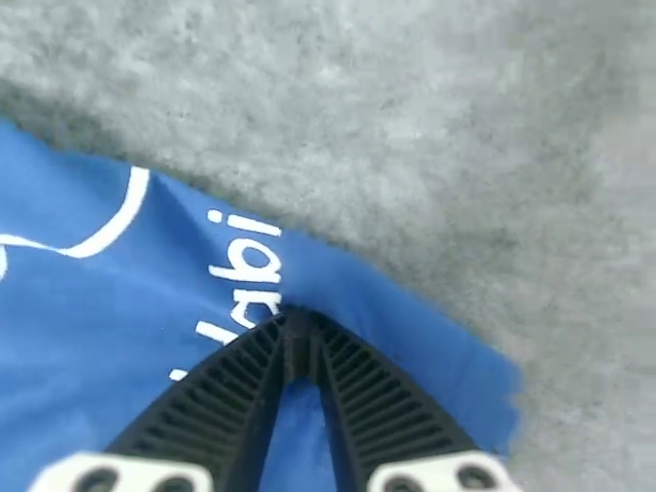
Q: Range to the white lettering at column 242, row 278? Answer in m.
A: Around 0.119m.
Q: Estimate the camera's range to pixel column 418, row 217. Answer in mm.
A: About 127mm from the camera.
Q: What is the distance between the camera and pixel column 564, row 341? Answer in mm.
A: I'd estimate 142mm.
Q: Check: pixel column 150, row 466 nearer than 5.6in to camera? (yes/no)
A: yes
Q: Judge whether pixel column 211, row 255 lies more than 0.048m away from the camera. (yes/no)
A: yes
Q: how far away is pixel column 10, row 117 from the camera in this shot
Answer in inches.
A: Somewhere near 4.2in.
